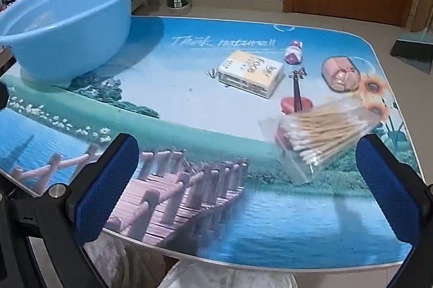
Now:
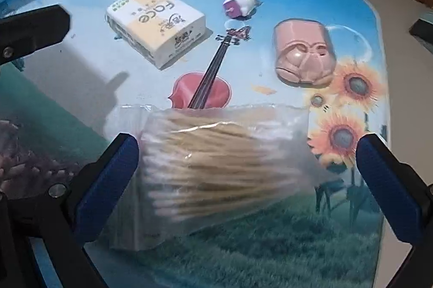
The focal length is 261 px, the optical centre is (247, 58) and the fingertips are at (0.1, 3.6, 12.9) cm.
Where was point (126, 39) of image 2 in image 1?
[237, 85]
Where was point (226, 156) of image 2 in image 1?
[331, 124]
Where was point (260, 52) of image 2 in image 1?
[316, 80]
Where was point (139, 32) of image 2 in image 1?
[253, 78]
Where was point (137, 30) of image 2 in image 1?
[251, 77]
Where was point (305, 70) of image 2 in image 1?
[347, 82]
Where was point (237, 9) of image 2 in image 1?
[295, 58]
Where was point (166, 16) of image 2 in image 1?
[263, 67]
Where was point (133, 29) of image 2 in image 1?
[247, 77]
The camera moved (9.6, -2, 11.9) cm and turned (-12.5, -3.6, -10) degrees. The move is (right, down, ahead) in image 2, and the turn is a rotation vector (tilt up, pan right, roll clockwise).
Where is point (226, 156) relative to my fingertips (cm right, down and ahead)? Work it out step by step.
In image 1: (331, 124)
Lens distortion: too large to triangulate
Estimated depth ≈ 11.2 cm
Right of the camera ≈ -0.9 cm
Down from the camera ≈ 4.4 cm
Offset = (right, down, depth) − fingertips = (-0.9, 4.4, 11.2) − (0.1, 3.6, 12.9) = (-1.0, 0.8, -1.7) cm
Would closing now pinch that exact spot? yes
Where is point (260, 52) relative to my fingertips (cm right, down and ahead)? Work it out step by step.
In image 1: (316, 80)
Lens distortion: small
With the camera's turn undone = (316, 80) rotated by (12.5, 3.6, 10) degrees = (334, 36)
Parallax in x = 334 − 260 = 74 px
Pixels from centre = 334 − 247 = 87 px
Depth = (focal length × move right − pixels from centre × move ahead) ÷ parallax = (261 × 9.6 − 87 × 11.9) ÷ 74 = (2505.6 − 1035.3) ÷ 74 = 1470.3 ÷ 74 = 19.9 cm
Right of the camera = (x − centre x) × depth ÷ focal length = (260 − 247) × 19.9 ÷ 261 = 1.0 cm
Down from the camera = (y − centre y) × depth ÷ focal length = (52 − 58) × 19.9 ÷ 261 = -0.5 cm
Offset = (right, down, depth) − fingertips = (1.0, -0.5, 19.9) − (0.1, 3.6, 12.9) = (0.9, -4.1, 7.0) cm
Would closing now pinch that exact spot? no
